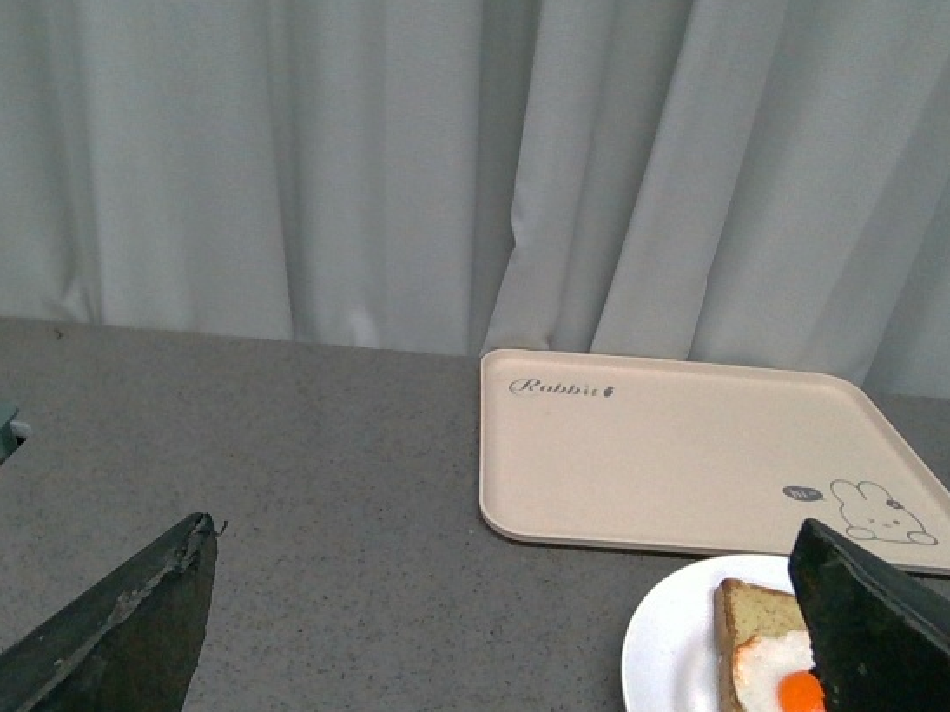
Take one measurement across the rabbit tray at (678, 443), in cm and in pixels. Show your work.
True size ≈ 38.4 cm
Edges: (479, 441), (936, 478)
Apparent size = √((936 - 479)² + (478 - 441)²) = 458 px
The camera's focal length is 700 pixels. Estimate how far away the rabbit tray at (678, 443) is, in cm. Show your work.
Depth = focal length · true size / apparent size = 700 · 38.4 / 458 = 58.7 cm
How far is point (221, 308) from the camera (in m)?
0.70
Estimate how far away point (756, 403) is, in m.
0.67
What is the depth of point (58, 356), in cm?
66.2
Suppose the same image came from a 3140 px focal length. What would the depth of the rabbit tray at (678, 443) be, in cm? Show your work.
Depth = focal length · true size / apparent size = 3140 · 38.4 / 458 = 263.3 cm
